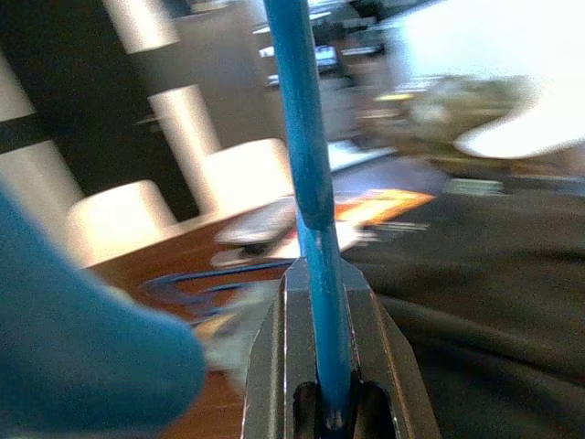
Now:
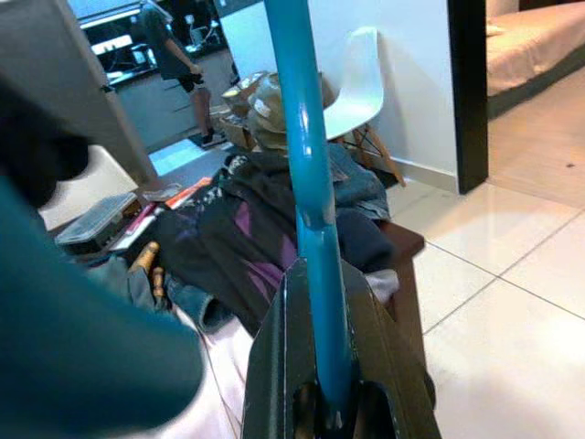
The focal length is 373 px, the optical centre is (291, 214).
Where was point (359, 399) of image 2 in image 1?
on the gripper
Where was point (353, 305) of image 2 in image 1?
on the gripper
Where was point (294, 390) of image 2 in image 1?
on the gripper
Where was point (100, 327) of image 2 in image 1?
on the gripper
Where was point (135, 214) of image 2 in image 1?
hidden
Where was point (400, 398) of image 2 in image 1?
on the gripper
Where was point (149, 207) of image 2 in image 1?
hidden
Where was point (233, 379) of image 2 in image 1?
out of view
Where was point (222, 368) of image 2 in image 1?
out of view
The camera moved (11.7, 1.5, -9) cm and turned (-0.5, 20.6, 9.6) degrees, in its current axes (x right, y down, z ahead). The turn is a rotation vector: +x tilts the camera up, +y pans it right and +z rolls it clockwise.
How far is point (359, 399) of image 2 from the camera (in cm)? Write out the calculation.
Match in image 1: it moves with the camera, so can't triangulate
Estimated depth ≈ 6.5 cm
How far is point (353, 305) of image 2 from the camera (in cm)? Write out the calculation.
Match in image 1: it moves with the camera, so can't triangulate
Estimated depth ≈ 8.1 cm
